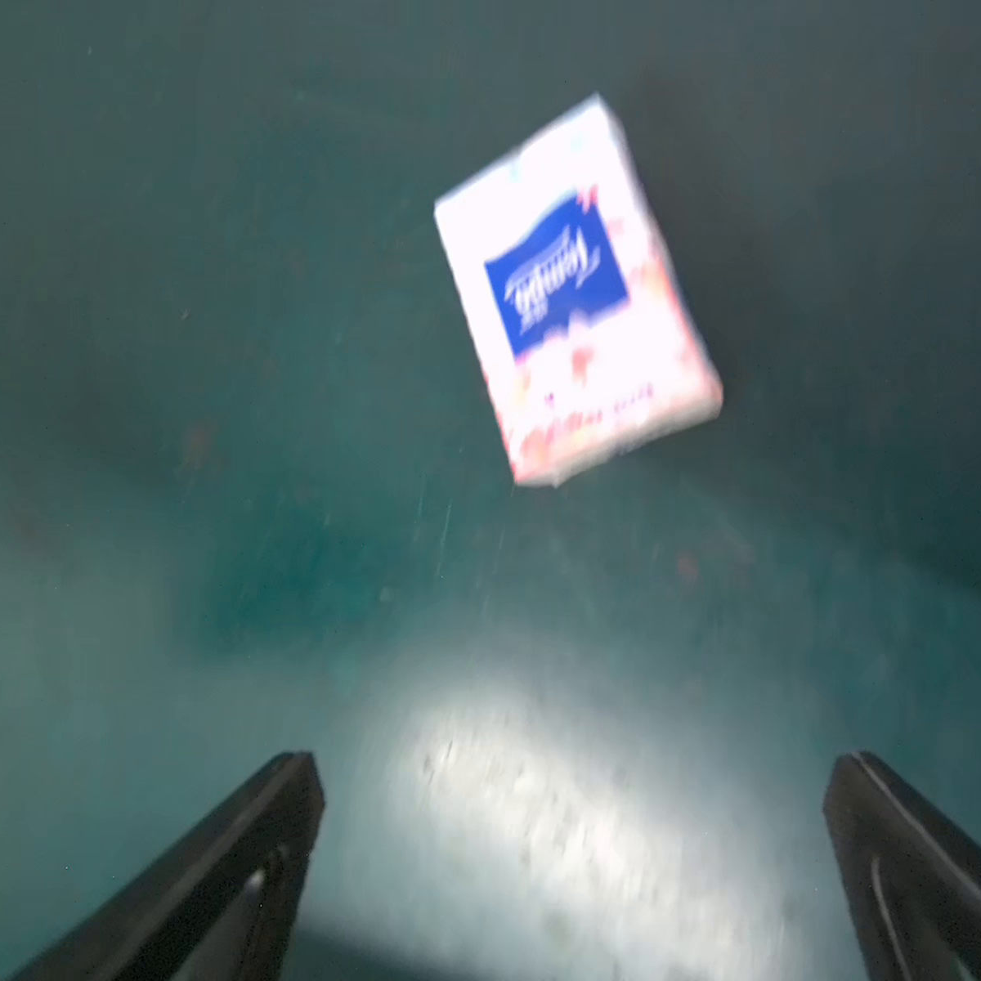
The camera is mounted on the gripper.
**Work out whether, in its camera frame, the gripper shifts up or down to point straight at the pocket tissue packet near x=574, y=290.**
up

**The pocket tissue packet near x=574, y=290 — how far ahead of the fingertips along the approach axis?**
7.8 cm

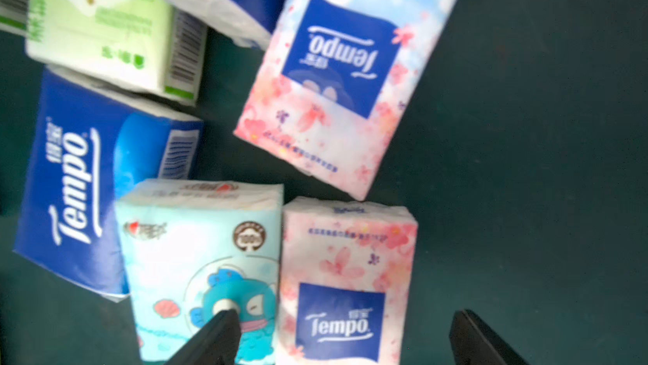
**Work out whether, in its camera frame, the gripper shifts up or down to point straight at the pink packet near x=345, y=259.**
up

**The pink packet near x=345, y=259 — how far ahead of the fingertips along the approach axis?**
1.5 cm

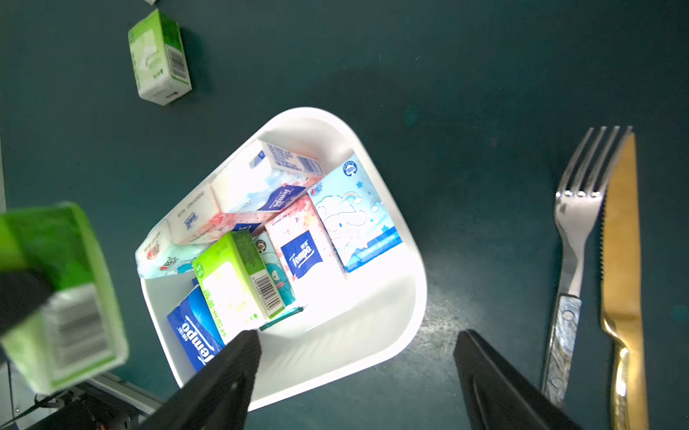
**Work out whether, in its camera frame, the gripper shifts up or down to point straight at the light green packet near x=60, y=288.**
up

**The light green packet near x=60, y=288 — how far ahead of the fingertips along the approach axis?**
0.7 cm

